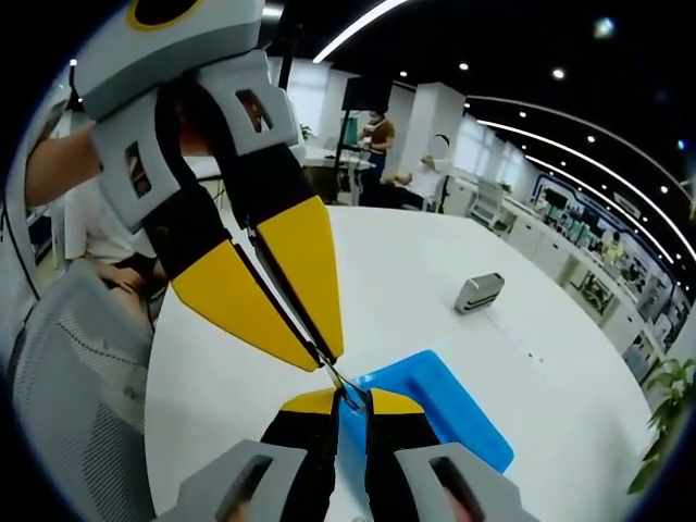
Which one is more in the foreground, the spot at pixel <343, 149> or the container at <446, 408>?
the container at <446, 408>
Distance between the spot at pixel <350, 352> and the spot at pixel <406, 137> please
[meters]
about 4.977 metres
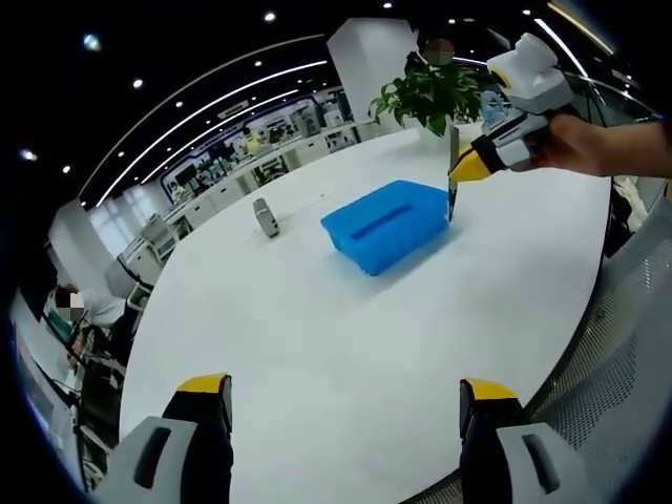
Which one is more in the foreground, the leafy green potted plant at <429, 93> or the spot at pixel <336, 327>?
the spot at pixel <336, 327>
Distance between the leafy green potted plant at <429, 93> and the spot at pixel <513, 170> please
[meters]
about 0.485 metres
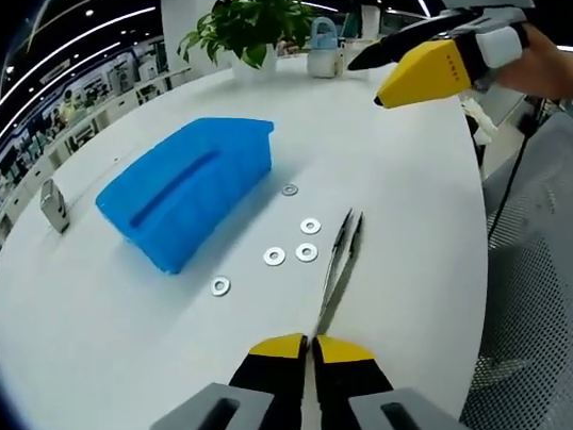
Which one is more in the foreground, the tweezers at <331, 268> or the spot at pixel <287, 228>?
the tweezers at <331, 268>
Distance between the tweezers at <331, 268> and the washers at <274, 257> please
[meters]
about 0.044 metres
